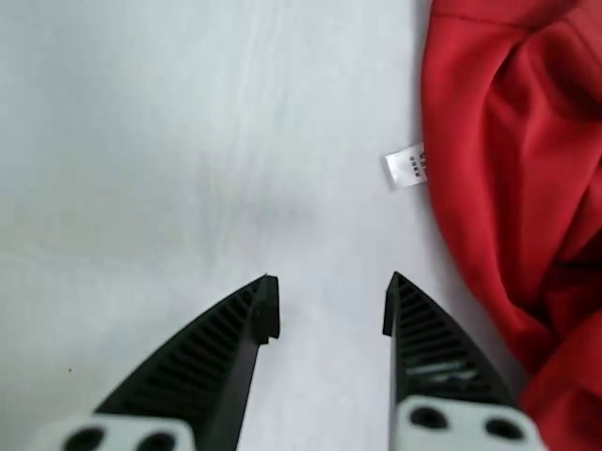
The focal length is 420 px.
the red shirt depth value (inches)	6.9
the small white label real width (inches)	0.7
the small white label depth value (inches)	7.0
